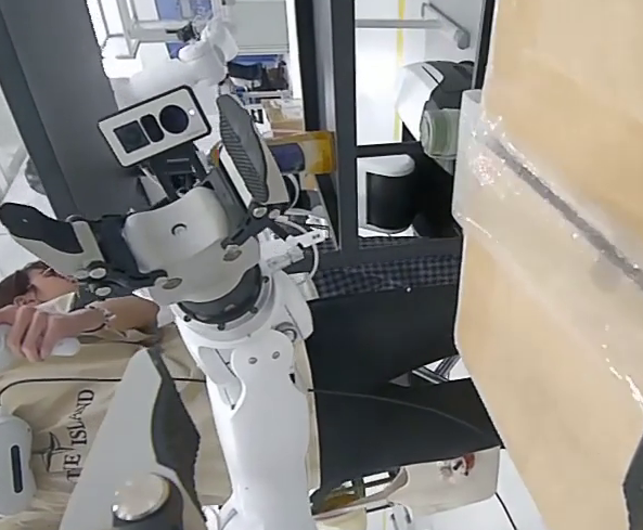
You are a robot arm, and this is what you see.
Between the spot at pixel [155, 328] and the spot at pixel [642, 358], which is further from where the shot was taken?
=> The spot at pixel [155, 328].
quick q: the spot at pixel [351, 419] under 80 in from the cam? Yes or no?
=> Yes.
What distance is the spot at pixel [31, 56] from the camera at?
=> 23.2 in.
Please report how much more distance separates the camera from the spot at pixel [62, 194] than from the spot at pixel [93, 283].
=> 12.4 in.
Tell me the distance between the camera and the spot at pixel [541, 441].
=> 7.2 in.
